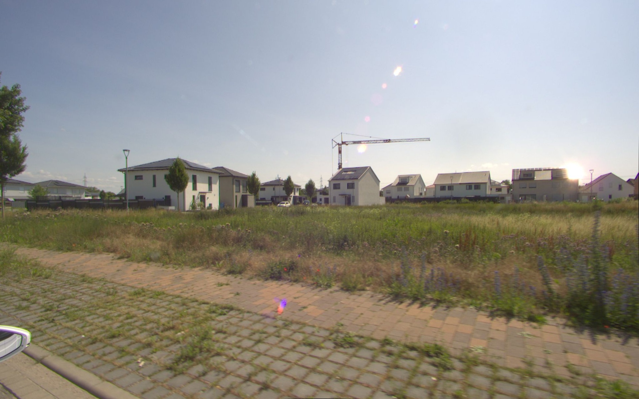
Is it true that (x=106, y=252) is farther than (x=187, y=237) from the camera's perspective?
Yes

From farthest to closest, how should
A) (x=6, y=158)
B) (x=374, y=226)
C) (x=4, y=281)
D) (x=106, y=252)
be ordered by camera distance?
(x=6, y=158), (x=374, y=226), (x=106, y=252), (x=4, y=281)

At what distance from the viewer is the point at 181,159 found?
33.4 m

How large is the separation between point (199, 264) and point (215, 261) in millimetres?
356

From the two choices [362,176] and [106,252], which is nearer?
[106,252]

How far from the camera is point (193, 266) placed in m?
7.17

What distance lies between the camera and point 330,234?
13262 millimetres

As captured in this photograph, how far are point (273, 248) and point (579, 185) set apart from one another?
95.8 metres

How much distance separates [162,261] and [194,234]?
3.85ft

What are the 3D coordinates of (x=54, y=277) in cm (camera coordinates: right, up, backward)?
(-529, -137, -652)

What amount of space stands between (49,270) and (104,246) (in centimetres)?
284

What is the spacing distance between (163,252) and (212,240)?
1317 mm

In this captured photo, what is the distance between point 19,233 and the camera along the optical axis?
13090mm

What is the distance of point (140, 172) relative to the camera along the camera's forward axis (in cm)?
4934

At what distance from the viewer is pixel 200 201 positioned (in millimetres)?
50745

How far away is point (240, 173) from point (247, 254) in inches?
2473

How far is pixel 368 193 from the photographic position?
255 feet

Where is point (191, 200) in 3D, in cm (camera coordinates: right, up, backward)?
(-1907, 71, -4857)

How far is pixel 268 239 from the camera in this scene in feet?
29.9

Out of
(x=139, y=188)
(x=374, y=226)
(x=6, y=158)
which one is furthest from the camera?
(x=139, y=188)

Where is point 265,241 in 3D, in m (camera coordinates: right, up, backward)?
(-1.49, -0.97, -9.01)

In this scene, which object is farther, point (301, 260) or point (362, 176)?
point (362, 176)

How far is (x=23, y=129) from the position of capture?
894cm
